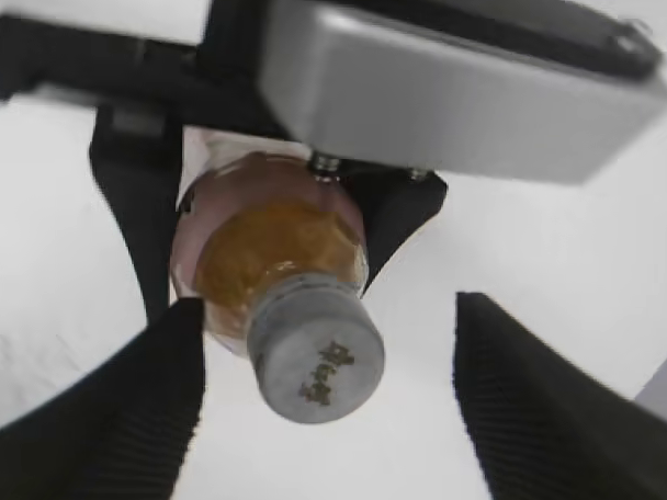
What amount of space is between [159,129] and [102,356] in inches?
9.07

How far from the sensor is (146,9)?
0.270 meters

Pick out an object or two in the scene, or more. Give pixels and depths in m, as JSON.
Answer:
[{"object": "cap", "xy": [316, 362], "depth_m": 0.120}]

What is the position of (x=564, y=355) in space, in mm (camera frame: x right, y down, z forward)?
(186, 85, 438)

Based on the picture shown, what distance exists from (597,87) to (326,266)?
8.2 centimetres

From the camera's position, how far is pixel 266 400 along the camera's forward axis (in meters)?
0.121

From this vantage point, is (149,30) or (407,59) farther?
(149,30)

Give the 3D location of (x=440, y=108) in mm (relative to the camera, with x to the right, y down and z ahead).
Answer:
(17, -22, 84)

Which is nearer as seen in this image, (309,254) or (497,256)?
(309,254)

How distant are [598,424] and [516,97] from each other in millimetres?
49

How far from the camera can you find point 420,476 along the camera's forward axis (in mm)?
441

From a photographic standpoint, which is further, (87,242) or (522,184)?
(522,184)

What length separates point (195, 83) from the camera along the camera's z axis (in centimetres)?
13.6

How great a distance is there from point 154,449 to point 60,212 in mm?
245

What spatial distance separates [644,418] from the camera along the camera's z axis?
0.246 feet

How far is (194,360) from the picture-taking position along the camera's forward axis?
0.361 feet

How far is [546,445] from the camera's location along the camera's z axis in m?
0.077

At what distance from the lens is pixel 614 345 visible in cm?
44.9
